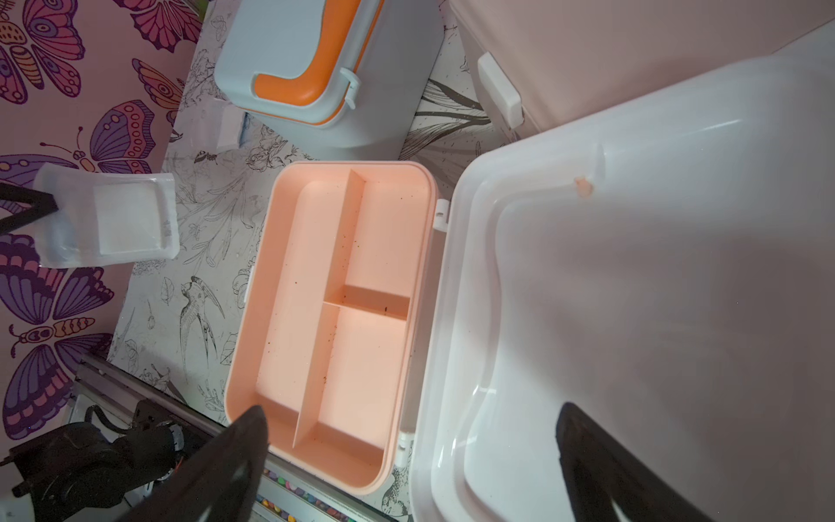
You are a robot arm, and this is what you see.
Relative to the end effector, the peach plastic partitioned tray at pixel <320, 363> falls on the left.
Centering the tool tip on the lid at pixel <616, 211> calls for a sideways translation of 0.103 meters to the right.
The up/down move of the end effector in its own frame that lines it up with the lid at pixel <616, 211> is 0.041 meters up.
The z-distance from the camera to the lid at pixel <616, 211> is 0.148 meters.
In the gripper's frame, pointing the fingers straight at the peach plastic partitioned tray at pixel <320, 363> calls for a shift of 0.072 meters to the left and 0.086 meters down.
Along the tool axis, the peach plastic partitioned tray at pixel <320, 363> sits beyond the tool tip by 0.109 meters.
